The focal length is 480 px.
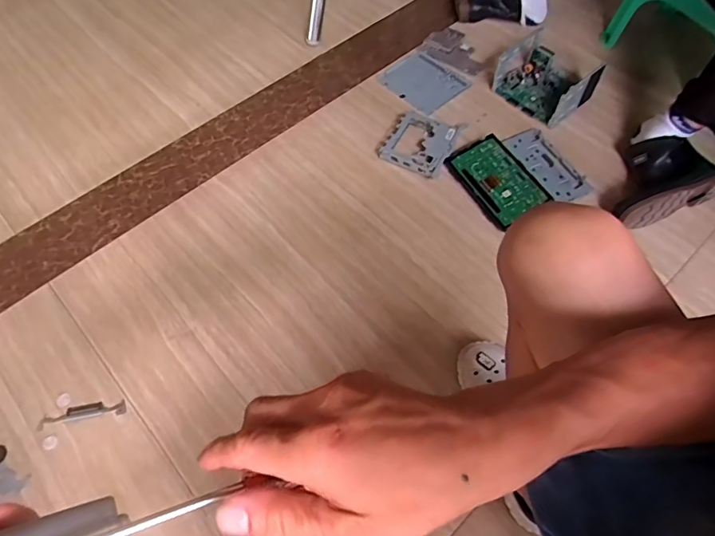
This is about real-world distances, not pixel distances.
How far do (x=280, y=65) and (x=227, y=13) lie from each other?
261 millimetres

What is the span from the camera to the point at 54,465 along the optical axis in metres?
0.740

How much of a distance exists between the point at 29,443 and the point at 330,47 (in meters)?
1.054

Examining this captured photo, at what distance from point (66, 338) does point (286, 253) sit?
1.353 ft

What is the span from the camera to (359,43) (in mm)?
1214

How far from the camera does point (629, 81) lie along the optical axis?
108.0cm

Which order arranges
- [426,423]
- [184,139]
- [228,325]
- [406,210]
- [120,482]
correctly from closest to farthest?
1. [426,423]
2. [120,482]
3. [228,325]
4. [406,210]
5. [184,139]

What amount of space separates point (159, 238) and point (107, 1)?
84.0cm

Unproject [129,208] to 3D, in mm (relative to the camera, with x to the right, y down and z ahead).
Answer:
(-472, -123, 992)

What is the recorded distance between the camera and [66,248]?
943 millimetres

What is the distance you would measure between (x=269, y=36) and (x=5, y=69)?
2.168ft

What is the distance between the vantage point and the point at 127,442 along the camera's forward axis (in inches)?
29.48

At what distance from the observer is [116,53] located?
1235mm

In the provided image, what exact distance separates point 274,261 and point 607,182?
71.0 cm

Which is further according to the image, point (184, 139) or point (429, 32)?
point (429, 32)

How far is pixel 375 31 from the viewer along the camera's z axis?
123.2 cm

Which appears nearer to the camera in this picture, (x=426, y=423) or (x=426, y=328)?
(x=426, y=423)

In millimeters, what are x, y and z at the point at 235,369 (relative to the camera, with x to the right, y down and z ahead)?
(-210, 174, 821)

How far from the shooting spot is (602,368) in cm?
28.3

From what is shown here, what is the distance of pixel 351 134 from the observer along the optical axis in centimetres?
106.9

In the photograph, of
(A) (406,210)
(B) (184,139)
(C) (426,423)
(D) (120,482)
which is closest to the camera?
(C) (426,423)

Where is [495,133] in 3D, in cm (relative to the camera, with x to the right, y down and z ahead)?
(29.9, -29.2, 104.0)

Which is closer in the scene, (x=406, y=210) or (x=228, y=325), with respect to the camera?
(x=228, y=325)
